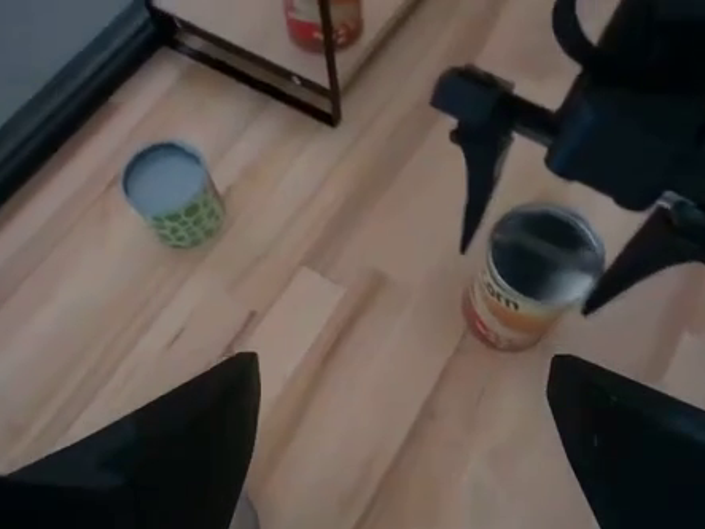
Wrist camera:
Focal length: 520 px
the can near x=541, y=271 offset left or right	Right by 0.090 metres
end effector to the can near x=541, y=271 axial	0.184 metres
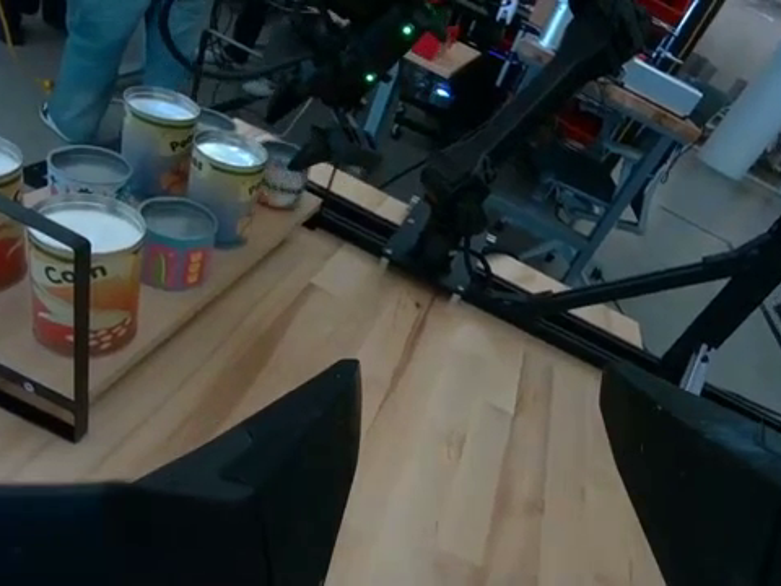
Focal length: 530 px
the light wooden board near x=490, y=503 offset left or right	Right by 0.035 metres
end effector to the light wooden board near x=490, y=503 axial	0.298 metres
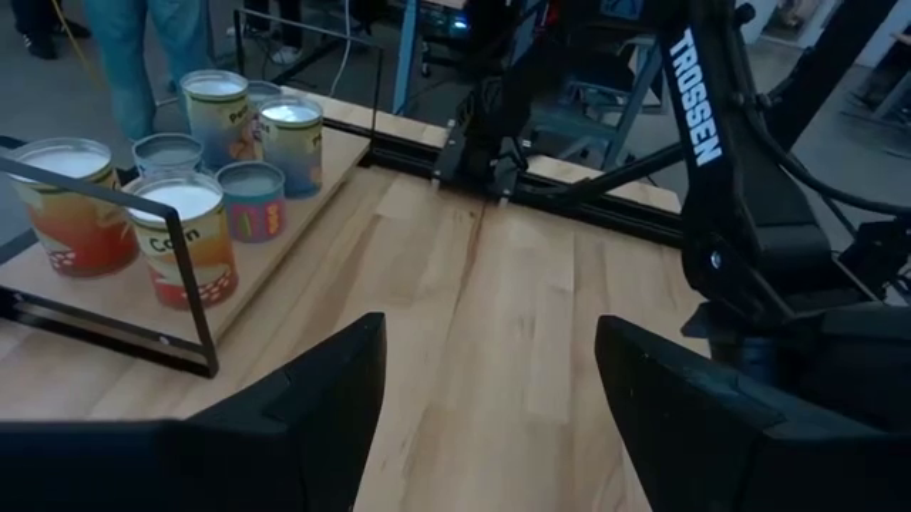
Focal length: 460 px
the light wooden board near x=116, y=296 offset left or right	Left by 0.308 metres
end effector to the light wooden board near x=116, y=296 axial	0.263 metres
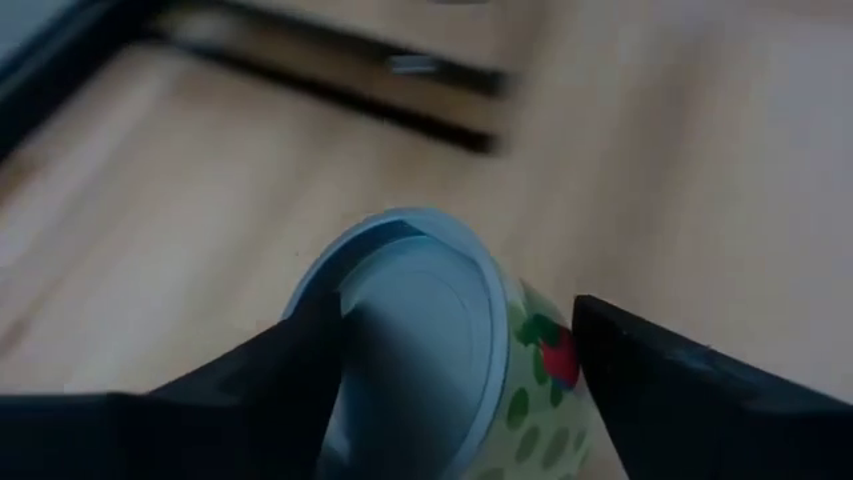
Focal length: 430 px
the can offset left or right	Left by 0.003 metres
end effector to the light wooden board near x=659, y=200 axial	0.073 metres
